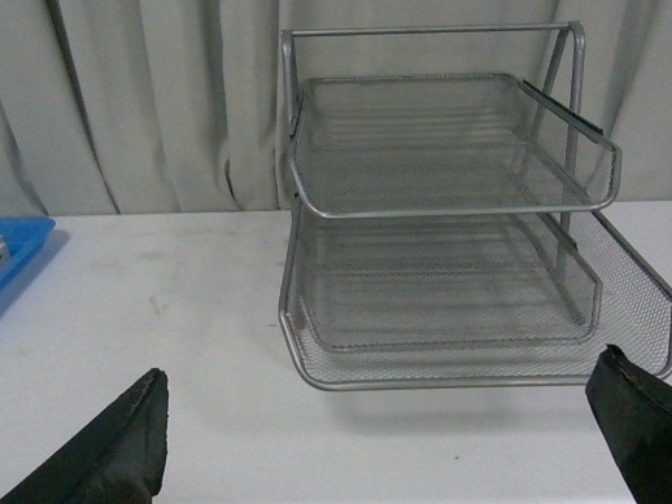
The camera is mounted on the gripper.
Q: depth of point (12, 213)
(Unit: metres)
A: 0.720 m from the camera.
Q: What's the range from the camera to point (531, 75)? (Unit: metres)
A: The depth is 0.653 m.
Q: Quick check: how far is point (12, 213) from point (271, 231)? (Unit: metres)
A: I get 0.378 m.
